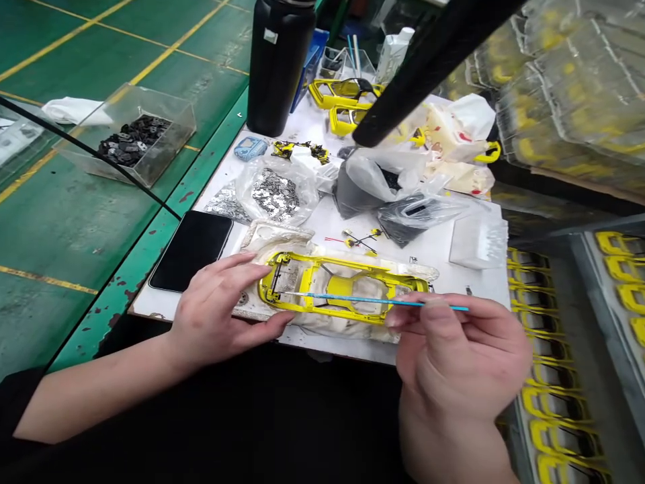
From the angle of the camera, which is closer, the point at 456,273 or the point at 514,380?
the point at 514,380

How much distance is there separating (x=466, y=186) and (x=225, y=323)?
0.56 m

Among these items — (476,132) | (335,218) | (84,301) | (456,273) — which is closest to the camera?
(84,301)

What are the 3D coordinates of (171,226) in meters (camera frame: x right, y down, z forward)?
(-0.239, -0.033, 0.294)

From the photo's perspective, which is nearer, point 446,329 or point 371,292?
point 446,329

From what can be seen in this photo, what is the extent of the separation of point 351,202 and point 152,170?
0.34m

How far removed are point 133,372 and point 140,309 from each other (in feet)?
0.31

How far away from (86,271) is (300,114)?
0.58 meters

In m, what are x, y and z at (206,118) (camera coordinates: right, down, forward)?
(-0.242, -0.344, 0.405)

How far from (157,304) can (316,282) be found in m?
0.23

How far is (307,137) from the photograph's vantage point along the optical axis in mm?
465

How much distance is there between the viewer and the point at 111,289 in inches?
9.23

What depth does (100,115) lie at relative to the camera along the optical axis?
0.983 feet

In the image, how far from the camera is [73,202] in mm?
253

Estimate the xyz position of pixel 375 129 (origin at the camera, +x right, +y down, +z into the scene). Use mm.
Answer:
(46, -140, 217)

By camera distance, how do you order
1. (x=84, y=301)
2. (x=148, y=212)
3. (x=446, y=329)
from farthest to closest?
(x=148, y=212) → (x=84, y=301) → (x=446, y=329)

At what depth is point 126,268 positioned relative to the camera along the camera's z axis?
0.818 ft

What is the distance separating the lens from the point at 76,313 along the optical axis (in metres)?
0.21

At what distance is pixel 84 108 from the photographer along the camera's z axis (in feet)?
0.95

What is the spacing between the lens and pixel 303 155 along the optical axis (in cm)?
36.2

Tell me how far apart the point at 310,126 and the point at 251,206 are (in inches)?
13.12

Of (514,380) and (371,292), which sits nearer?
(514,380)

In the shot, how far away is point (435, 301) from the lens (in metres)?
0.19
